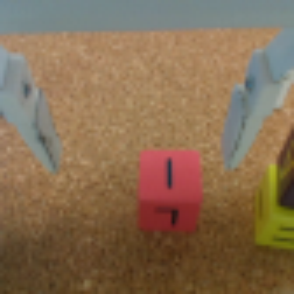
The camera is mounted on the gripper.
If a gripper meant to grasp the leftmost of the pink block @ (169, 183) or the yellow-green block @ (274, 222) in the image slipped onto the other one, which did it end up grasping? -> the yellow-green block
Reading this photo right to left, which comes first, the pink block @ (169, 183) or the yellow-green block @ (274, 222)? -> the yellow-green block
